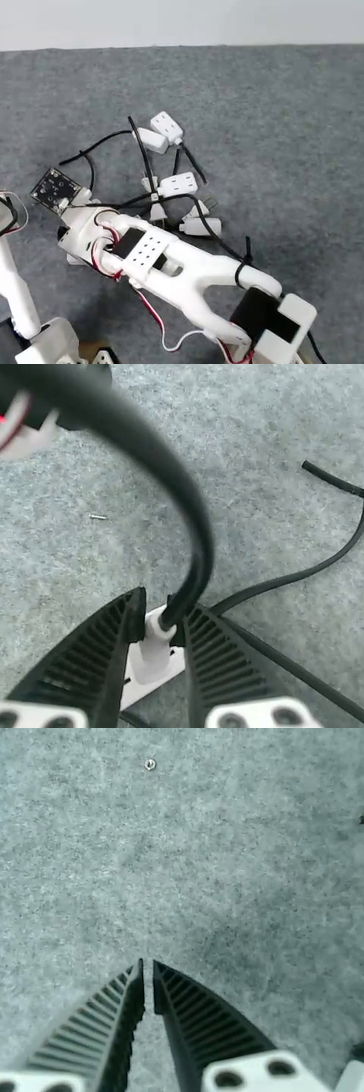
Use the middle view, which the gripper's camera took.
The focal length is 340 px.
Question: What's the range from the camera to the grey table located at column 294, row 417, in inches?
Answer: 8.7 in

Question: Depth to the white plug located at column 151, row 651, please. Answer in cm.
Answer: 12.6 cm

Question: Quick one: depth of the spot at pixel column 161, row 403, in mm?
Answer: 218 mm

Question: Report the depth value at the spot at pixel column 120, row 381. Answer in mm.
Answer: 221 mm

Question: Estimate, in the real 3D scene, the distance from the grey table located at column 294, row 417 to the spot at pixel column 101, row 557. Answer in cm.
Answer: 14.9 cm

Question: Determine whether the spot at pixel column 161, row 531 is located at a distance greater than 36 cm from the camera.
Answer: no

